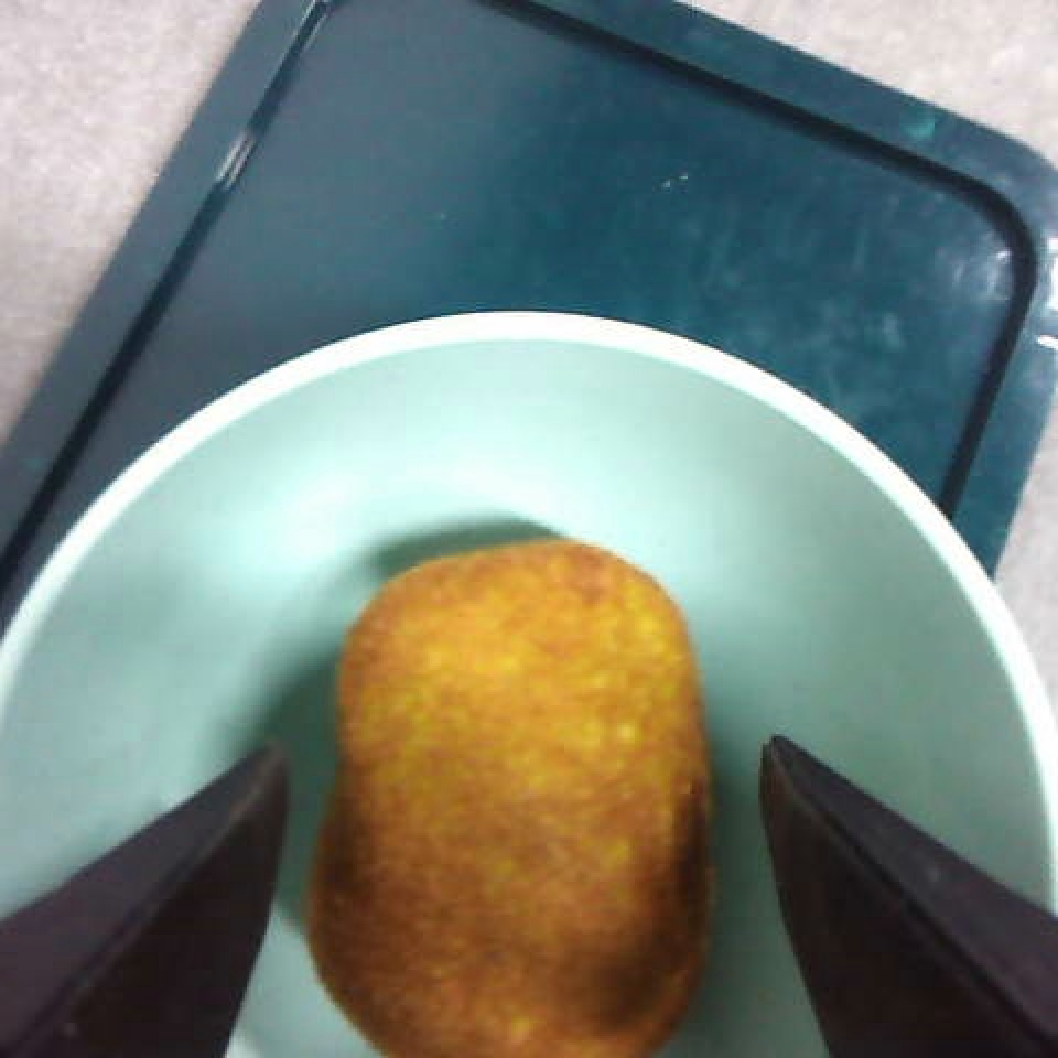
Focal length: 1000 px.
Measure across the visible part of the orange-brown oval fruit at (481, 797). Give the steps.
Real span ≈ 5.0 cm
Opposite edges: (327, 797), (710, 797)
Span in the image = 710 - 327 = 383 px
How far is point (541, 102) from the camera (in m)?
0.195
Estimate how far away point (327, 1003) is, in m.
0.151
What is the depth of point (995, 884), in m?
0.087
